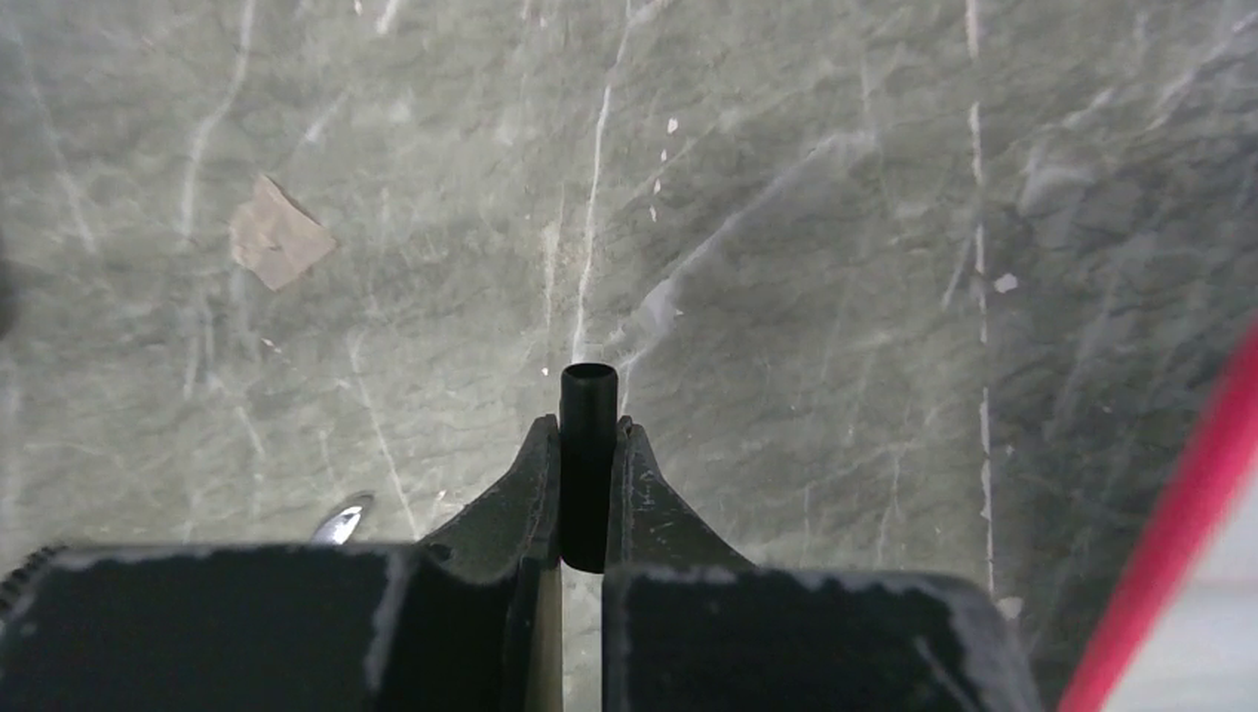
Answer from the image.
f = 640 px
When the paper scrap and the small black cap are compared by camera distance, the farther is the paper scrap.
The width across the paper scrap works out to 32 mm.
